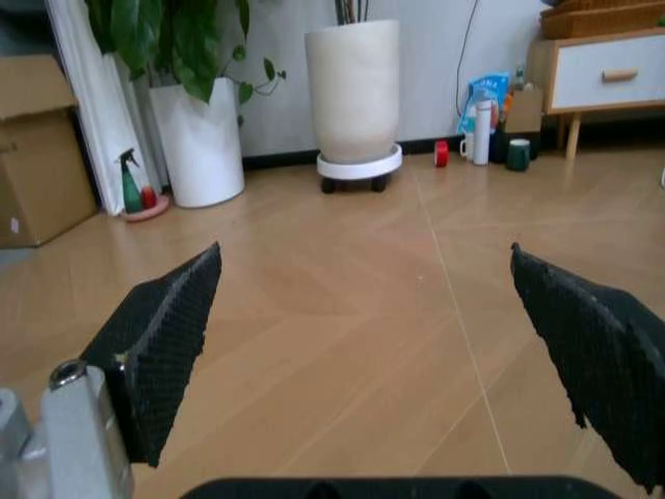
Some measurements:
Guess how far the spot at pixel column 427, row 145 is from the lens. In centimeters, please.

187.4 cm

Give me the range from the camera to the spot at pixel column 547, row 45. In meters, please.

1.462 m

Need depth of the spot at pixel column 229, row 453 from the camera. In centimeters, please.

56.9 cm

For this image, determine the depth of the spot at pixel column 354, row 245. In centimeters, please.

110.7 cm

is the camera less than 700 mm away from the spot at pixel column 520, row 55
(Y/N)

N

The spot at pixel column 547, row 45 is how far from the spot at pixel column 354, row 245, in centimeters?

115.7 cm

